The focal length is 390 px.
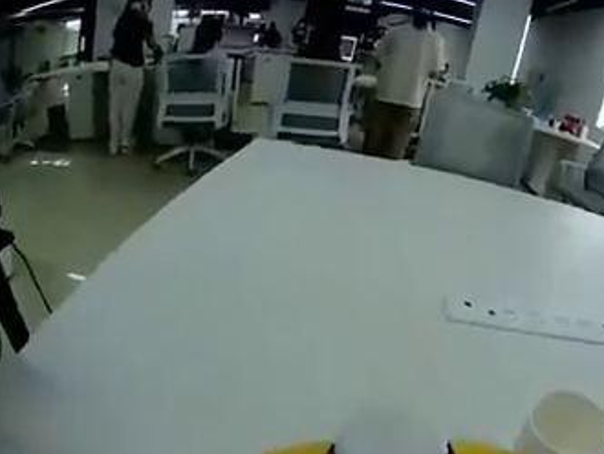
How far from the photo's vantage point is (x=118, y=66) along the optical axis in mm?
2933

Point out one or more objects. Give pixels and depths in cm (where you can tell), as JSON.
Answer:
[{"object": "paper cup", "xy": [566, 443]}, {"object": "white worktop", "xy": [288, 297], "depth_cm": 44.1}]

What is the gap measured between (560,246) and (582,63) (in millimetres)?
4898

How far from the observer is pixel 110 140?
10.674ft

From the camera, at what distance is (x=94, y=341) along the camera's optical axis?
0.35 metres

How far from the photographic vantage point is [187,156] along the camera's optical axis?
123.49 inches

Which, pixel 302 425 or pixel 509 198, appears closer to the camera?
pixel 302 425

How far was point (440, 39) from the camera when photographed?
2.39m

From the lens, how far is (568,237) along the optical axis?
689 mm

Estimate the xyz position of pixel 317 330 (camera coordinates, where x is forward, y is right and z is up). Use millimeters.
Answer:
(393, 15, -107)

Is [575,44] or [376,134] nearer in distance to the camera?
[376,134]

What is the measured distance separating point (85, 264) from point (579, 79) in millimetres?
5492

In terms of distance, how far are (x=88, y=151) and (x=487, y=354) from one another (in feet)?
13.13

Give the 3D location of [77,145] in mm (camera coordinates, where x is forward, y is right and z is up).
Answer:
(3608, -2464, 921)

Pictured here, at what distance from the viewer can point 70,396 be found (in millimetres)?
284

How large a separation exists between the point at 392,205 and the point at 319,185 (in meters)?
0.15

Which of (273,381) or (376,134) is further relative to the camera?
(376,134)

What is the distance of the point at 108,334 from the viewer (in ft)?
1.18
